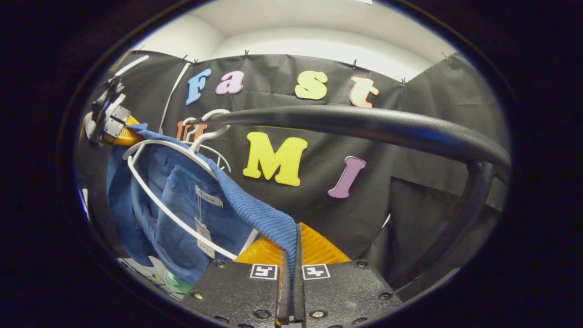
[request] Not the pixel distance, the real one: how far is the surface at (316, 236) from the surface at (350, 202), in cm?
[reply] 74.5 cm.
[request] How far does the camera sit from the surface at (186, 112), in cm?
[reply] 71.3 cm.
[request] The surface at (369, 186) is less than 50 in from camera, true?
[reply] Yes.
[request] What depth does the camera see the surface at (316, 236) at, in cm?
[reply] 10.6 cm.
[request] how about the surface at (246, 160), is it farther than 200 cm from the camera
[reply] No.
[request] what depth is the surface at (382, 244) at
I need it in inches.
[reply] 24.7 in.
